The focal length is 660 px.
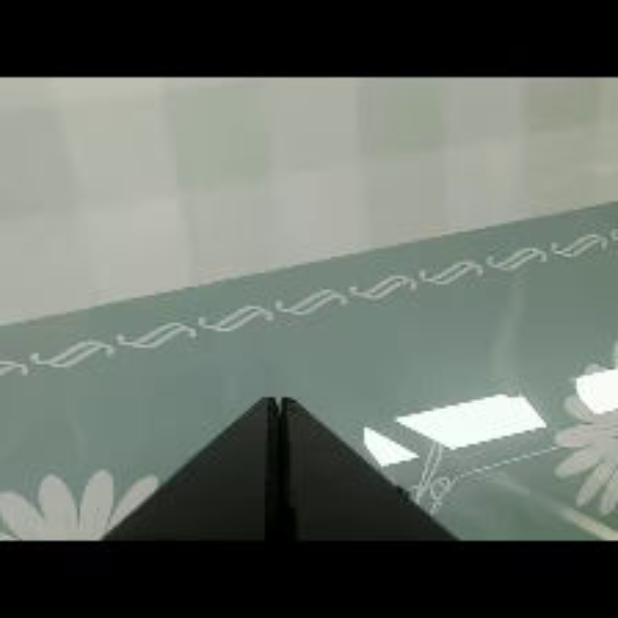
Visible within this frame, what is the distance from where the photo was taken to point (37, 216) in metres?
0.257

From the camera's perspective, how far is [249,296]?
0.292 meters

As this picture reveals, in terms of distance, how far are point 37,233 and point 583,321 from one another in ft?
0.887

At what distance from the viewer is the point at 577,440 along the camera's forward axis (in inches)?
14.66

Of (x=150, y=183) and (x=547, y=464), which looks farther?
(x=547, y=464)

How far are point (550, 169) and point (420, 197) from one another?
68 millimetres

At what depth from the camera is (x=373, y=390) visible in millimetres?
324

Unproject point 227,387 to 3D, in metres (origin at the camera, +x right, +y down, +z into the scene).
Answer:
(-0.027, 0.031, 0.301)

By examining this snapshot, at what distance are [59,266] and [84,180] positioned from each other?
0.117 ft

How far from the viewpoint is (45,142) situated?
249mm

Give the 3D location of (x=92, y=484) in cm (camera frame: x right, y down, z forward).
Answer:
(-8.8, 7.4, 29.7)

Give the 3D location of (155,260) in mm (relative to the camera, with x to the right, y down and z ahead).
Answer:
(-55, -24, 275)

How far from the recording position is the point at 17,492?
28.8 centimetres

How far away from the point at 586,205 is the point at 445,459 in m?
0.147

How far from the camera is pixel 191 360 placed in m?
0.293

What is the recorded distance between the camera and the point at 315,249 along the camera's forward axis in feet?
0.963

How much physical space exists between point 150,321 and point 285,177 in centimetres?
8.4

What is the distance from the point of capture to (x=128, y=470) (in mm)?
300

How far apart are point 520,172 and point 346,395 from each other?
0.438ft
